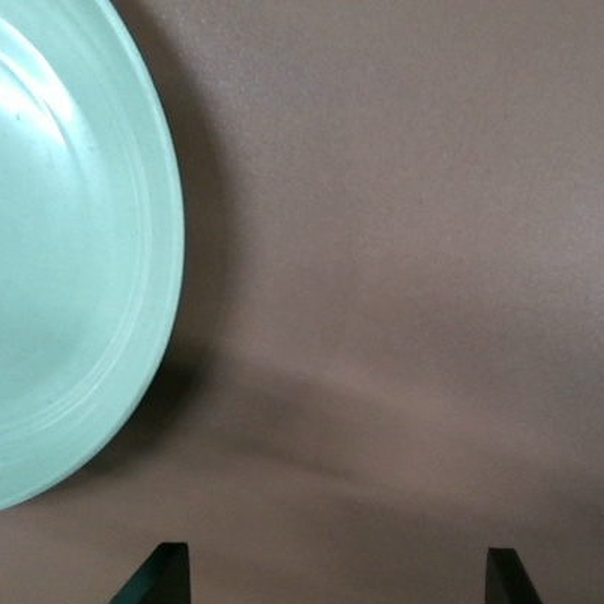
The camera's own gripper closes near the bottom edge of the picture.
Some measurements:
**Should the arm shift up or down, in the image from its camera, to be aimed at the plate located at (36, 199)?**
up

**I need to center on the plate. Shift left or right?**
left

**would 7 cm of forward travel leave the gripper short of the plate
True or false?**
False.

